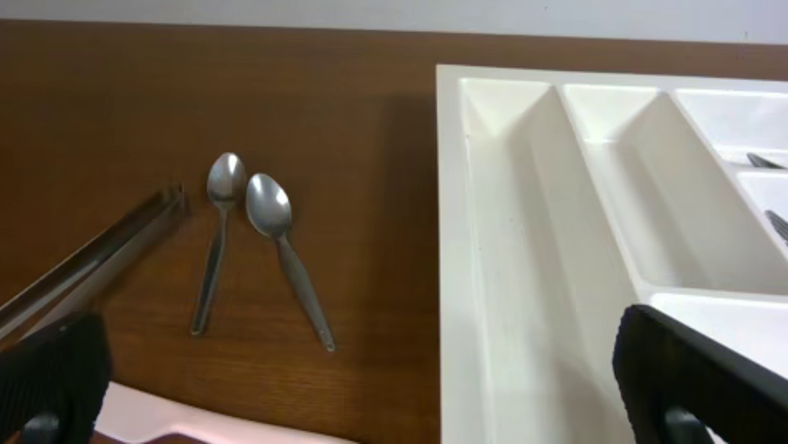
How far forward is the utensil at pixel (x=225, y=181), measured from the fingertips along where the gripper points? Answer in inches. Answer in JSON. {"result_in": 10.1}
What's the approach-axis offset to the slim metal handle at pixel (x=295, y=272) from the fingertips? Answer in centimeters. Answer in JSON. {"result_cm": 18.6}
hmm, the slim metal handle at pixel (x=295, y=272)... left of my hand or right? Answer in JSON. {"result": "left"}
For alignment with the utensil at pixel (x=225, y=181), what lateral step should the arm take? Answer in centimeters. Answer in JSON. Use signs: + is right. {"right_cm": -9.8}
